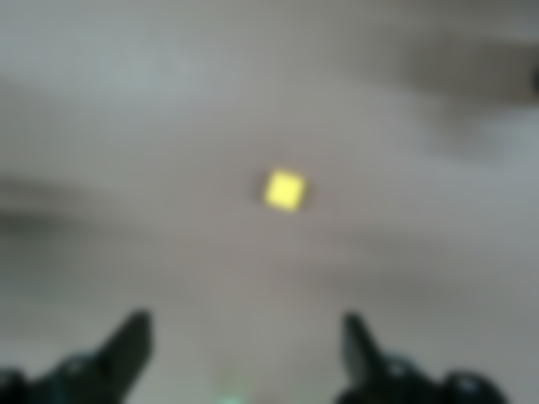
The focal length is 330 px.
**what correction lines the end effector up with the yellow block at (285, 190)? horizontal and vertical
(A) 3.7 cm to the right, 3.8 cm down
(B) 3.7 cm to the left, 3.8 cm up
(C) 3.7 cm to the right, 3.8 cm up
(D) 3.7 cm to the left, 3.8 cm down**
C

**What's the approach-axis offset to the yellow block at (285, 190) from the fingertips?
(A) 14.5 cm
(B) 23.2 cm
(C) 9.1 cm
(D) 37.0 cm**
D

